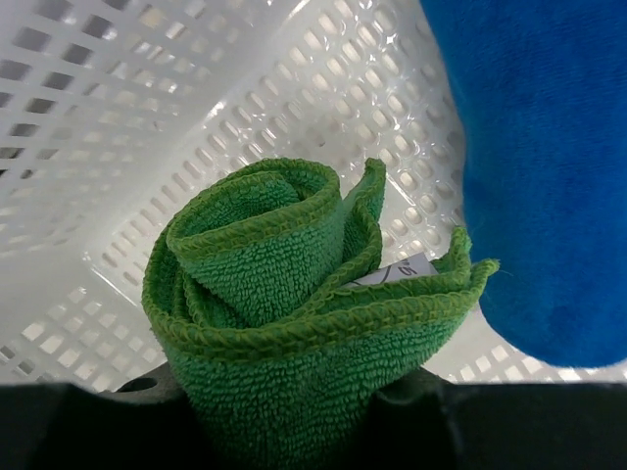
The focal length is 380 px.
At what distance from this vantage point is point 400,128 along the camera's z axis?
0.603 ft

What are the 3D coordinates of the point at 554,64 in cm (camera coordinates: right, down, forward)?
(6.8, -5.1, 10.9)

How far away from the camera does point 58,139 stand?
0.134m

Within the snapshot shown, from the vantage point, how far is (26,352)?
0.181 m

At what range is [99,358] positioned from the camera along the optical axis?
200mm

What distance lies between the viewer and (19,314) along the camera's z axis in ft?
0.605

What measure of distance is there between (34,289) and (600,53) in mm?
254

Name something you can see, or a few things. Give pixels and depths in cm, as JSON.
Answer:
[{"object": "blue towel", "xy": [549, 166], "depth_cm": 12.3}]

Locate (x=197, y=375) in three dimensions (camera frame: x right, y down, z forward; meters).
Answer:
(-0.021, 0.024, 0.066)

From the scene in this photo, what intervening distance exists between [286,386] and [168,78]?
0.135 meters

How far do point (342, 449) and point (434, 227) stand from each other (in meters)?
0.148

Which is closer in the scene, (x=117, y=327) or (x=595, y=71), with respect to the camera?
(x=595, y=71)

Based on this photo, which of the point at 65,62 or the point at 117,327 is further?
the point at 117,327

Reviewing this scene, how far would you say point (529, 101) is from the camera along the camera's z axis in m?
0.117

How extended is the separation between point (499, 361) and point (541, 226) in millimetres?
127

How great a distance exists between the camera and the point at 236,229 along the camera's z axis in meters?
0.075

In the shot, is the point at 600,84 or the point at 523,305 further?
the point at 523,305

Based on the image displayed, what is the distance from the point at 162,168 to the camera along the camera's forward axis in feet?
0.649
